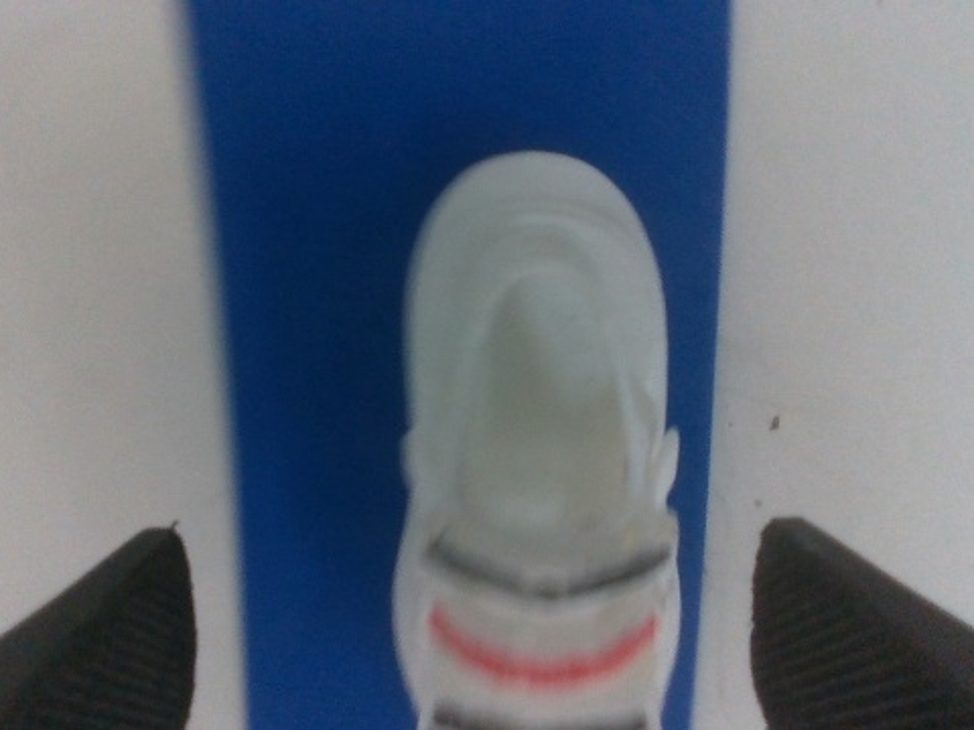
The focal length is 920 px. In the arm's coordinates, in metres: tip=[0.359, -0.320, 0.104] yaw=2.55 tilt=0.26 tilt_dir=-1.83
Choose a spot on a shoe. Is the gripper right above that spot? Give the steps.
Shoe: at (542, 386)
Going straight down, the gripper lands at: (493, 488)
Error right in the image ≈ 0.009 m
Error up in the image ≈ 0.018 m
Image right, in the arm's axes = (cos(yaw), sin(yaw)) = (cos(2.55), sin(2.55)) = (-0.830, 0.558)
Image up, in the arm's axes = (-sin(yaw), cos(yaw)) = (-0.558, -0.830)
Move = error right × image right + error up × image up = 0.009 × (-0.830, 0.558) + 0.018 × (-0.558, -0.830) = (-0.018, -0.010) m
Target = tip + move = (0.359, -0.320) + (-0.018, -0.010) = (0.341, -0.330) m
Length of the move = √((-0.018)² + (-0.010)²) = 0.021 m
Lined up (within 0.02 m)? 0.021 ≥ 0.02, so no
